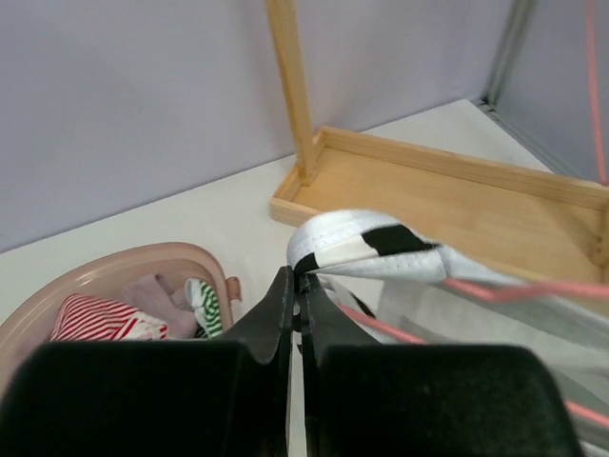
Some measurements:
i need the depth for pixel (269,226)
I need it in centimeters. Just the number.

71.6

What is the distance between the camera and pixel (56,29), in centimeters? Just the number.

50.5

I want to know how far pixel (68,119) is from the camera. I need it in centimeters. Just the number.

59.8

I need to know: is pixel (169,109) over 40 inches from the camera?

no

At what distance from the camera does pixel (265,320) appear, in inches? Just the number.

3.7

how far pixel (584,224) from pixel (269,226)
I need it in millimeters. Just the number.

563

